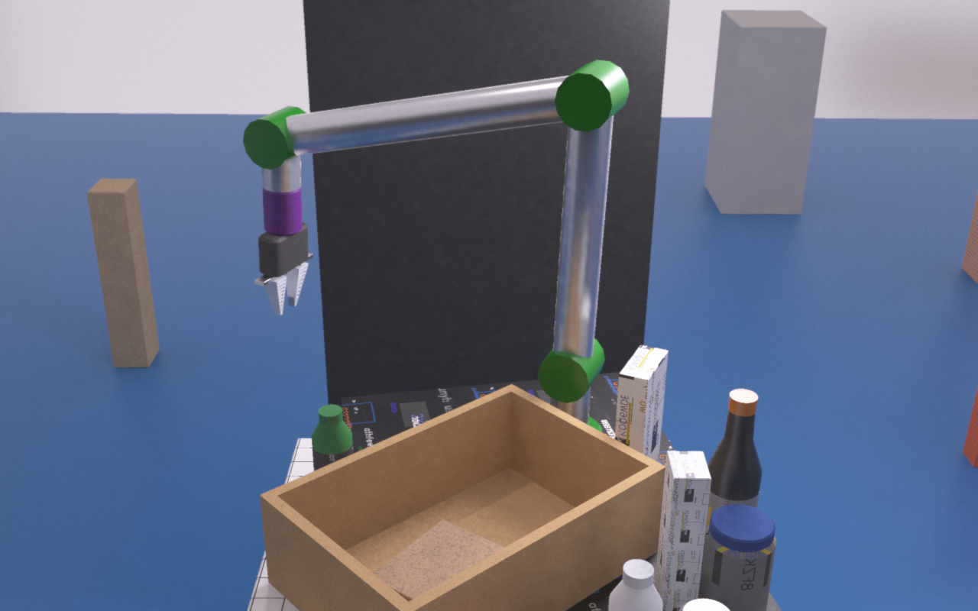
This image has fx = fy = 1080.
- nearer item, the surface at (739, 396) vs the surface at (296, 462): The surface at (739, 396).
- the surface at (533, 385) observed depth: 1.7 m.
- the jar at pixel (738, 557) to the surface at (386, 298) straight line: 0.9 m.
